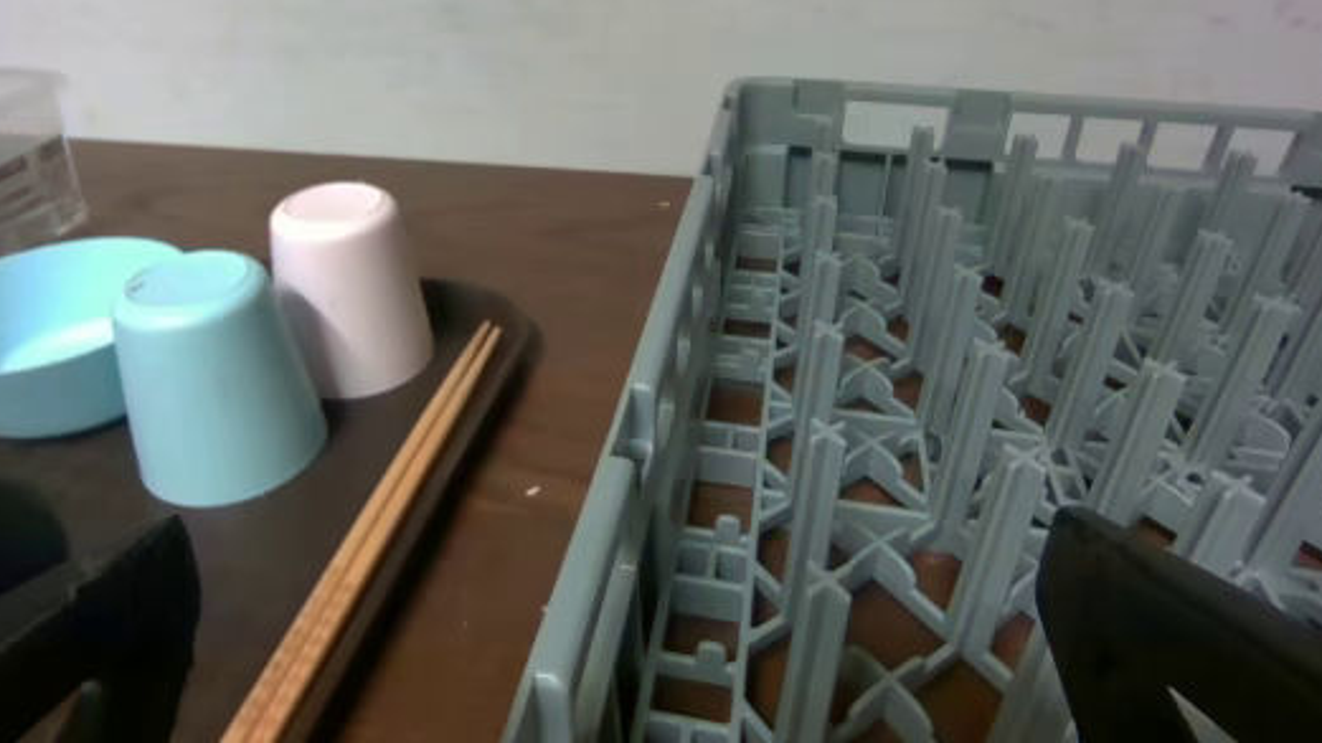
In photo terms, if a rope tied to the small light blue bowl at x=1, y=338 is pulled rightwards, does the small light blue bowl at x=1, y=338 move toward the centre or away from the centre? toward the centre
Panning which way, right or left, would bring the white cup at x=343, y=259 through the centre of the view before it exits? left
